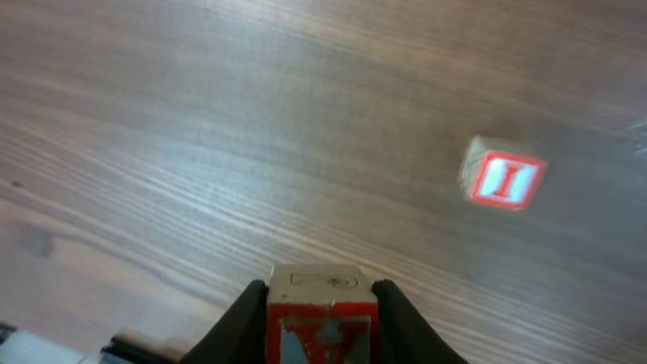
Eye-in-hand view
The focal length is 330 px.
Operator: Using depth, how far is the point at (133, 324) from the point at (573, 26)?
1. 23.6 cm
2. 43.2 cm
3. 12.9 cm
4. 7.0 cm
Robot: 2. 43.2 cm
Operator: Using depth, how far is the point at (599, 176) from the point at (469, 307)?
1. 12.3 cm
2. 4.2 cm
3. 21.0 cm
4. 7.2 cm
Robot: 1. 12.3 cm
Operator: Using depth, how far is the point at (284, 239) from the point at (538, 180)?
1. 56.8 cm
2. 31.5 cm
3. 17.5 cm
Robot: 3. 17.5 cm
